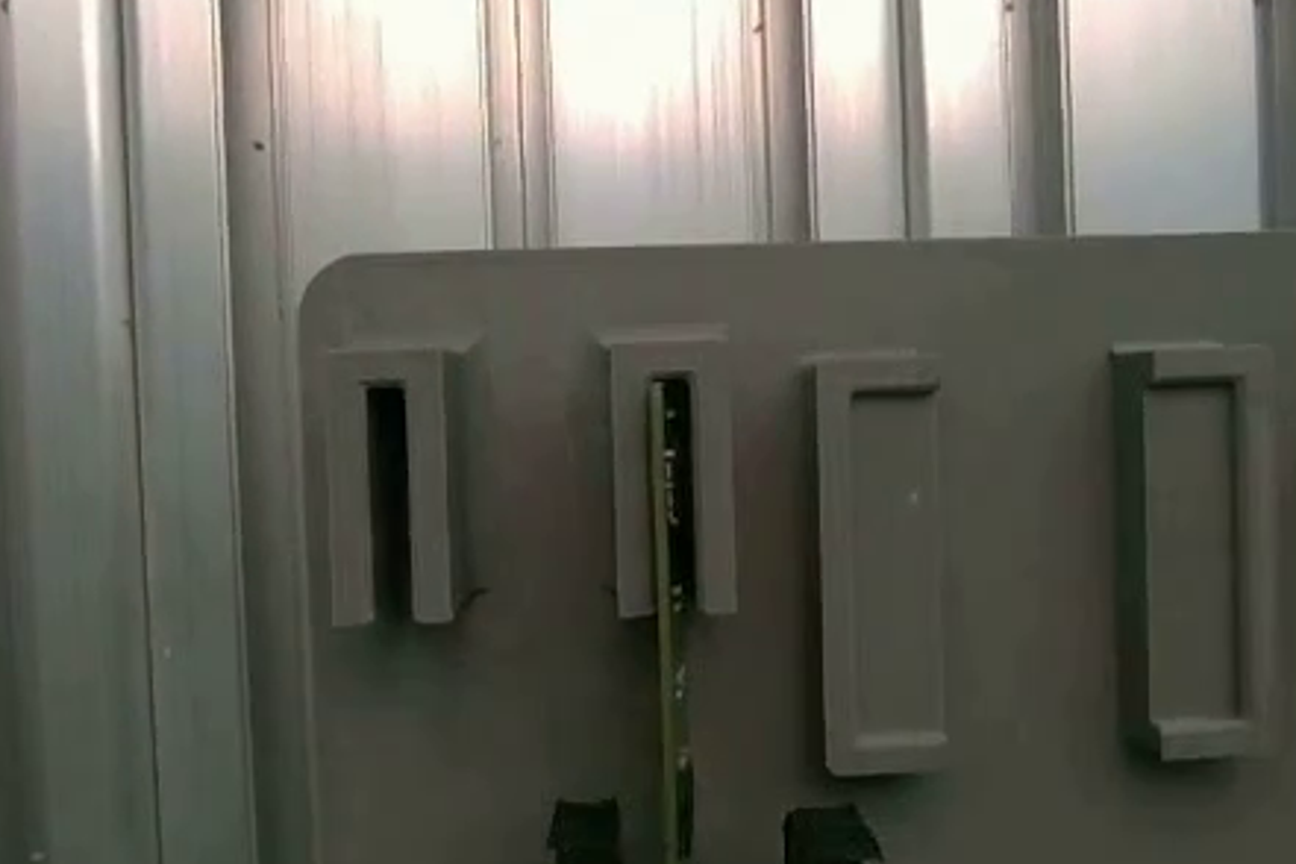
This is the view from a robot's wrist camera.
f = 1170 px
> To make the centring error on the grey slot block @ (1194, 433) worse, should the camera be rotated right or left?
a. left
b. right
a. left
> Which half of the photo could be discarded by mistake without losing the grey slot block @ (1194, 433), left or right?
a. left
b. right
a. left
